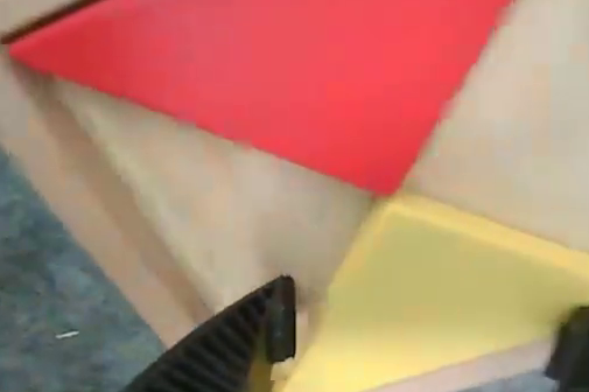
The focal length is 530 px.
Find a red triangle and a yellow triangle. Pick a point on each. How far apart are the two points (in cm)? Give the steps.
Red triangle: at (317, 49), depth ≈ 9.4 cm
Yellow triangle: at (439, 287), depth ≈ 12.1 cm
Gap in the image plane ≈ 5.4 cm
Depth gap = 12.1 − 9.4 = 2.7 cm
Straight-line distance = √(gap in the image plane² + depth gap²) = √(5.4² + 2.7²) = 6.0 cm
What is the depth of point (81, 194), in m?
0.108
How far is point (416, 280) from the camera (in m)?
0.120
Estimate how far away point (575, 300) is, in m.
0.123
